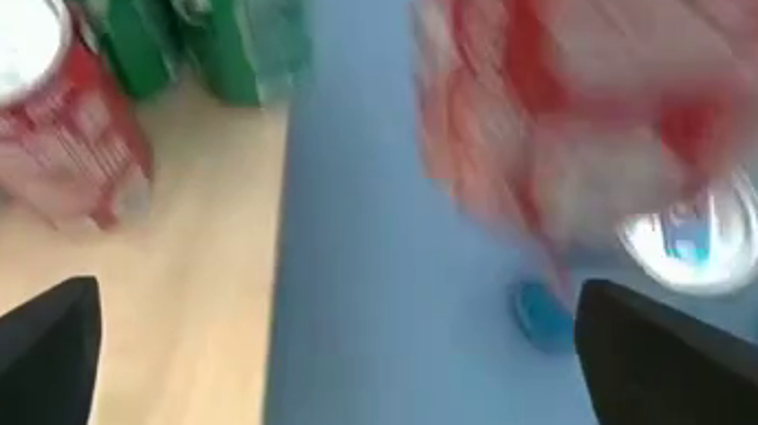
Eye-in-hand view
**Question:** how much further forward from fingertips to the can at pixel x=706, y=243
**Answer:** 12.0 cm from the fingertips.

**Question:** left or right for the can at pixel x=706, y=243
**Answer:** I'd say right.

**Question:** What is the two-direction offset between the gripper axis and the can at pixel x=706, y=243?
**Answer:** Shift 13.1 cm right and 4.5 cm down.

